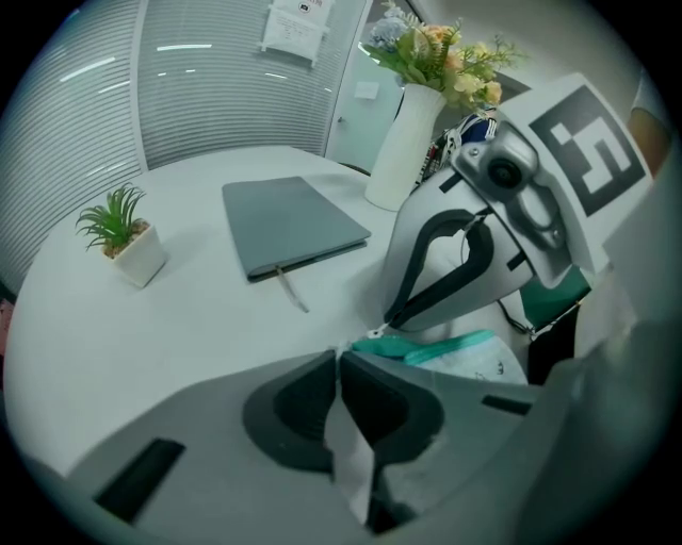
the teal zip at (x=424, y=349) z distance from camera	99 mm
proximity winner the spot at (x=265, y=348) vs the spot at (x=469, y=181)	The spot at (x=469, y=181)
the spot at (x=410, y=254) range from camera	96 mm
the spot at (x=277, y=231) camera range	163 mm
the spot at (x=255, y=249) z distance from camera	138 mm
